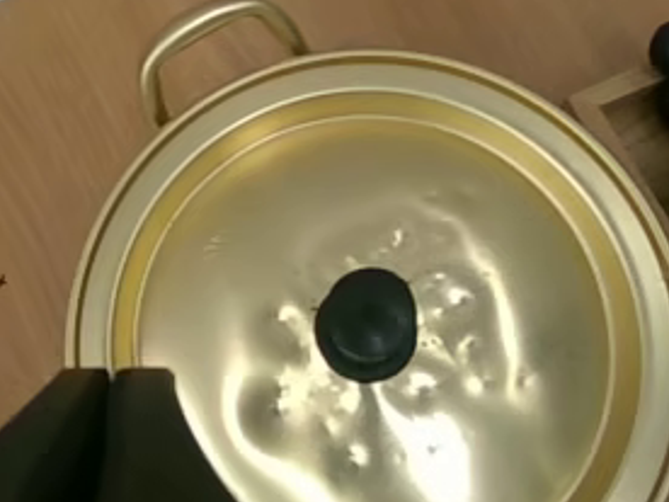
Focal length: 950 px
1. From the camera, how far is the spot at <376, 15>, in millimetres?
Roughly 378 mm from the viewpoint.
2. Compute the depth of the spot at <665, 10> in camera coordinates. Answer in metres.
About 0.376 m.
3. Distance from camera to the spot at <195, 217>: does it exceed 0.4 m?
no
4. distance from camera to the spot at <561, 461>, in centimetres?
Roughly 26.3 cm.
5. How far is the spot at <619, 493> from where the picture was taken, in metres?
Somewhere near 0.259 m.
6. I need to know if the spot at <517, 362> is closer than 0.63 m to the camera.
yes
